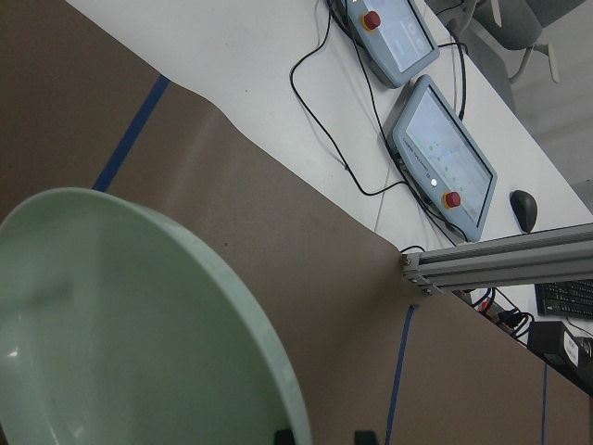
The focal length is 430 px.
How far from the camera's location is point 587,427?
843 mm

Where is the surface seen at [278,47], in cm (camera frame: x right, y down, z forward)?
(-2.8, -27.0, 65.7)

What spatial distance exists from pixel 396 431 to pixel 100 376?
0.40 m

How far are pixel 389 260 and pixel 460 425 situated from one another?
0.26 m

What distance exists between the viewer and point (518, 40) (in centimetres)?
191.4

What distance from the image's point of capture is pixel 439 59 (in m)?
0.97

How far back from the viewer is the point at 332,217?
0.51 metres

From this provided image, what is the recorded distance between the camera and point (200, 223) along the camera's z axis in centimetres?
39.8

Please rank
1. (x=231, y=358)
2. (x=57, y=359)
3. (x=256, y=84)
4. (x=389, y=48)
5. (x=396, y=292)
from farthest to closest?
(x=389, y=48), (x=256, y=84), (x=396, y=292), (x=57, y=359), (x=231, y=358)

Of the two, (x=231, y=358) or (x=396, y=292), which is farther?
(x=396, y=292)

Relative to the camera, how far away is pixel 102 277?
215mm

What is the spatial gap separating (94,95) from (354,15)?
0.54 metres

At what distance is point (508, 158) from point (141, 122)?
988 mm

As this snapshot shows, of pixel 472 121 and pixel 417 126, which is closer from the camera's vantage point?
pixel 417 126

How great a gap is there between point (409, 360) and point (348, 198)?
0.27 metres

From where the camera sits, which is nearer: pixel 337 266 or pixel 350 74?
pixel 337 266

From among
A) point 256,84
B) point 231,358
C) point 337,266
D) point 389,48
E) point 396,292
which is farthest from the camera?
point 389,48

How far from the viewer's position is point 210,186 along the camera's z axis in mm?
412

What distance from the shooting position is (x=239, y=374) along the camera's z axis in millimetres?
196

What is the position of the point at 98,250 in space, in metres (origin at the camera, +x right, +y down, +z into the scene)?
(-0.097, 0.013, 0.211)

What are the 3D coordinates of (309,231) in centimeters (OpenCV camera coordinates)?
(1.5, 0.8, 48.0)

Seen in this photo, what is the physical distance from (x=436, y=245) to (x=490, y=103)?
50.7cm

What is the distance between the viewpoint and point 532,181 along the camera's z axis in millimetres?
1166
